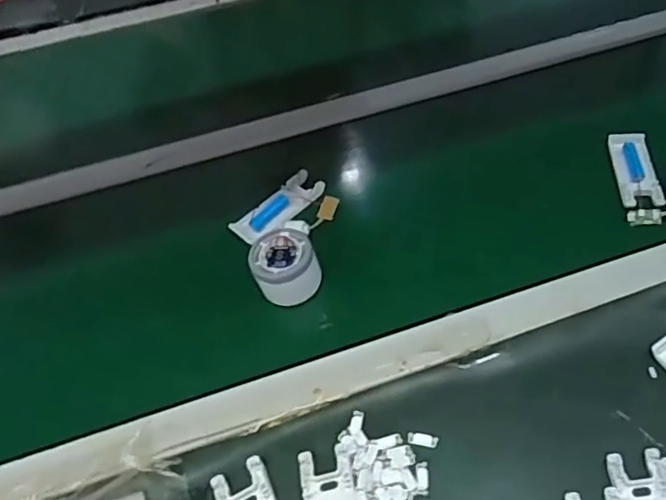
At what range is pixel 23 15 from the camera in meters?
0.994

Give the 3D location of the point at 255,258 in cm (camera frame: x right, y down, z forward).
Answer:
(-6.8, 0.7, 54.9)

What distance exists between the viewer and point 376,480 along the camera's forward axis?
459mm

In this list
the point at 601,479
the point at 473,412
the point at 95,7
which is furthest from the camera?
the point at 95,7

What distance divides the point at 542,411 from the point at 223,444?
261mm

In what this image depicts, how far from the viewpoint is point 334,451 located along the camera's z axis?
474mm

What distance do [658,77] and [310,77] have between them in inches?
19.71

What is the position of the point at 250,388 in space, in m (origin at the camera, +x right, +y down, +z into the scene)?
(-0.068, 0.119, 0.522)

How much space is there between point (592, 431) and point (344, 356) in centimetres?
21.7

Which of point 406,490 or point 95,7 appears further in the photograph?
point 95,7

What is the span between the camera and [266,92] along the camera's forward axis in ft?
2.687

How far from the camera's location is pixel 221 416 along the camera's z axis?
1.679 ft

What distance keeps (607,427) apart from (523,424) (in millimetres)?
66

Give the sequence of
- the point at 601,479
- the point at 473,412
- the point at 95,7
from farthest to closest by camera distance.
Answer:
the point at 95,7 > the point at 473,412 > the point at 601,479

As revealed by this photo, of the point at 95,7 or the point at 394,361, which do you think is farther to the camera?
the point at 95,7

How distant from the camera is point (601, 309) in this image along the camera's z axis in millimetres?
492

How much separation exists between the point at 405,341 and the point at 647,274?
23.6cm

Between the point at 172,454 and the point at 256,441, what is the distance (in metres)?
0.067

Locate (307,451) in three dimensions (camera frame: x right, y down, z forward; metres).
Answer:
(-0.017, 0.160, 0.475)

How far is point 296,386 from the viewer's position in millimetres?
515

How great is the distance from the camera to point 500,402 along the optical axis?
1.539 feet

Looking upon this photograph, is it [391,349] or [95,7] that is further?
[95,7]

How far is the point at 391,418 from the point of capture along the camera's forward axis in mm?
486
